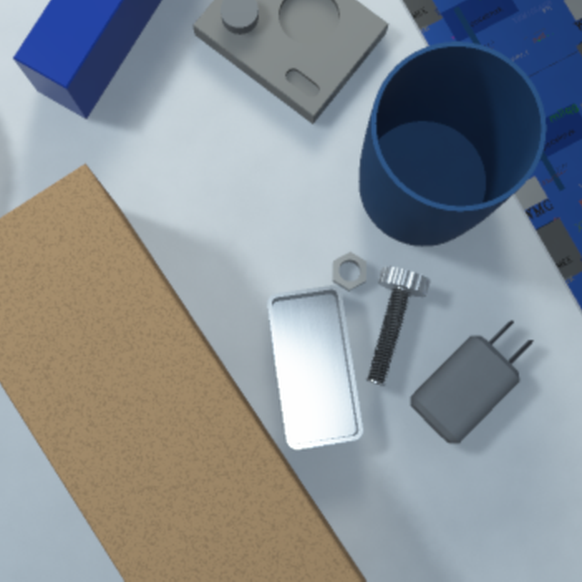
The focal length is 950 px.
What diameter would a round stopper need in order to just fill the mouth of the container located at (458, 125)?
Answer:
0.07 m
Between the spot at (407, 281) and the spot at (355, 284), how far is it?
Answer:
0.03 m
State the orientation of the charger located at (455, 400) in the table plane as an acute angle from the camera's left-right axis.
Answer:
45°
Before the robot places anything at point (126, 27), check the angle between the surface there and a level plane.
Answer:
90°
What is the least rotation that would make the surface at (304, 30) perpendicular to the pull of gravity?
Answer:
0°
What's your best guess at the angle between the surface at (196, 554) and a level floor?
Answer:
0°
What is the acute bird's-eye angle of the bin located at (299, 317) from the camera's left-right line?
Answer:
82°
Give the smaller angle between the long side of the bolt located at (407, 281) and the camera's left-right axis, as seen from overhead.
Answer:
73°
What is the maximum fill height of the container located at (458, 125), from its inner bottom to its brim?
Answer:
0.09 m
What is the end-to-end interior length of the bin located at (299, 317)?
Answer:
0.07 m
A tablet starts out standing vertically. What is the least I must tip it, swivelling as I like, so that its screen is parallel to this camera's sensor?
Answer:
83°
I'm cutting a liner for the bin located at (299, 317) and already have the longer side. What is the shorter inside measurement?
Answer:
0.03 m
